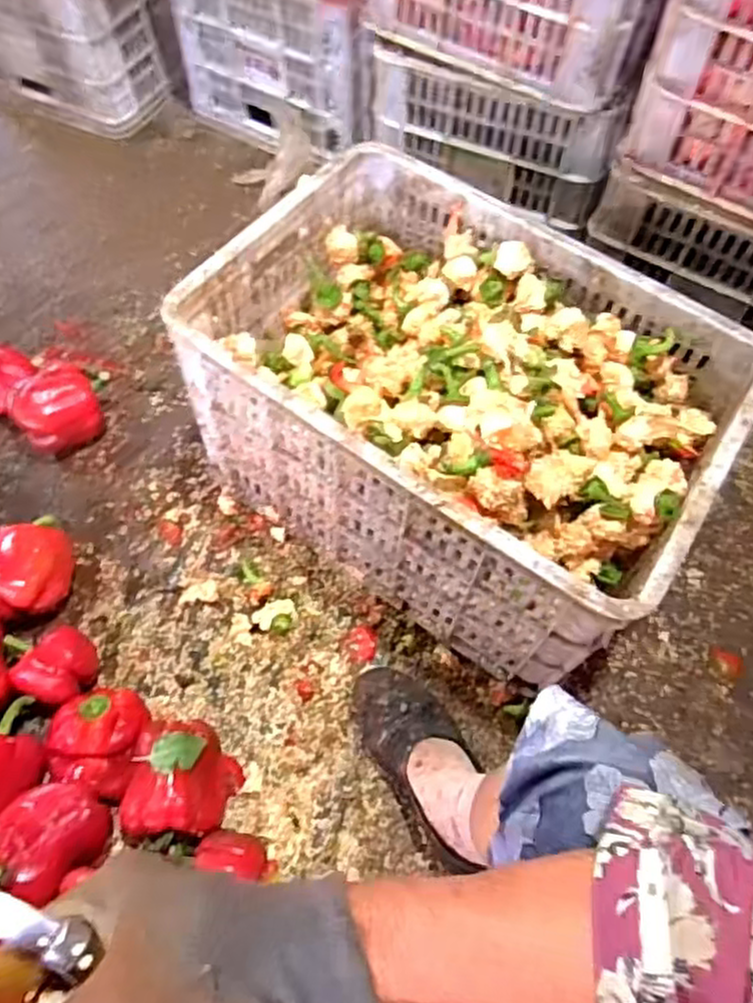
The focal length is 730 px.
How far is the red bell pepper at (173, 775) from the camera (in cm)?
72.4
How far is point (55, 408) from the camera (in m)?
0.89
